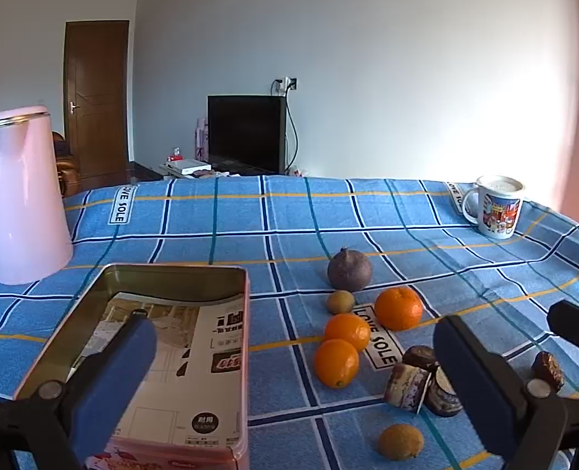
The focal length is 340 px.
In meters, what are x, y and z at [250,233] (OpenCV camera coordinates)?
(-0.058, -0.001, 0.495)

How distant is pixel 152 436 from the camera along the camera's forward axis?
0.602 ft

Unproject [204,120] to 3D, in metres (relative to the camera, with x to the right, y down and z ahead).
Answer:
(-0.668, -0.887, 2.459)

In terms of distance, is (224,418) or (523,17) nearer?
(224,418)

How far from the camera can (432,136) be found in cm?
128.4

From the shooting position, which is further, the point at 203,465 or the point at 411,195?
the point at 411,195

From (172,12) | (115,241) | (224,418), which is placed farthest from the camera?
(172,12)

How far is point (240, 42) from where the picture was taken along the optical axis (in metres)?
2.039

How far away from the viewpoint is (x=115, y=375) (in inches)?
3.06

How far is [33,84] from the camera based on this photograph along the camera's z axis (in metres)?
2.816

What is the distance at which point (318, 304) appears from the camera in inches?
13.50

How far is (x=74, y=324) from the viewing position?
0.758 ft

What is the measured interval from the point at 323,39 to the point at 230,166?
99.3cm

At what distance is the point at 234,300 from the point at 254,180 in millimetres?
283

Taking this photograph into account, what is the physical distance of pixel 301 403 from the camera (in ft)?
0.732

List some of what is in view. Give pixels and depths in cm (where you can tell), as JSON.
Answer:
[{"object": "small yellow fruit", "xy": [400, 441], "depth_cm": 17.1}, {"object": "printed mug", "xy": [494, 207], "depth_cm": 50.4}, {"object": "pink kettle", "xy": [20, 198], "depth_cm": 30.6}, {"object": "open pink tin box", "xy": [243, 340]}, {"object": "purple fruit", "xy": [348, 269], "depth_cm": 35.1}, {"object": "small greenish fruit", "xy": [339, 302], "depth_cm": 32.4}]

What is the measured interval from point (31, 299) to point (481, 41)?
4.929ft

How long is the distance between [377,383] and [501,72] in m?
1.271
